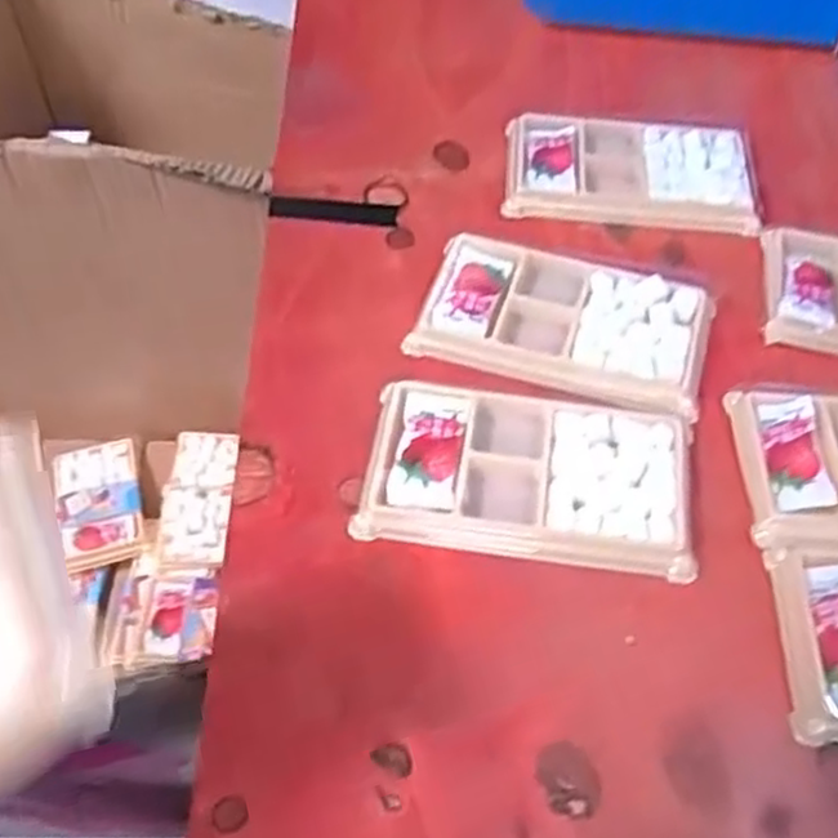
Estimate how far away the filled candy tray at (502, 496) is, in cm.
36.6
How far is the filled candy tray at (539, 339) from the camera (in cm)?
41.3
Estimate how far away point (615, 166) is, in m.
0.473
